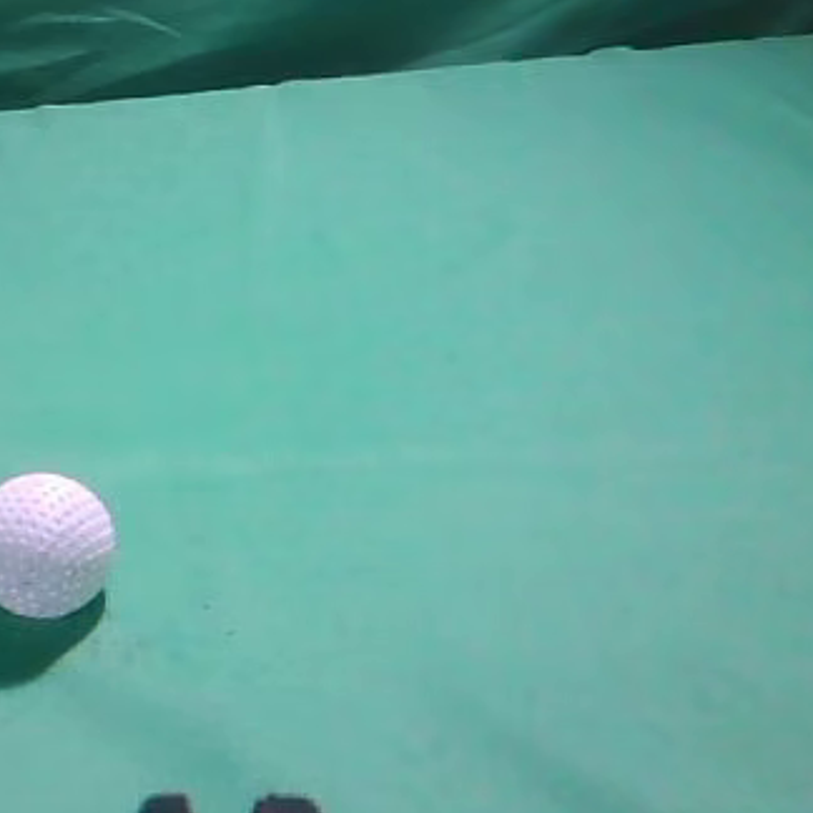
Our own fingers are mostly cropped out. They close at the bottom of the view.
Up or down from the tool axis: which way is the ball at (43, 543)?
down
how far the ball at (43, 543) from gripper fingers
~21.6 cm
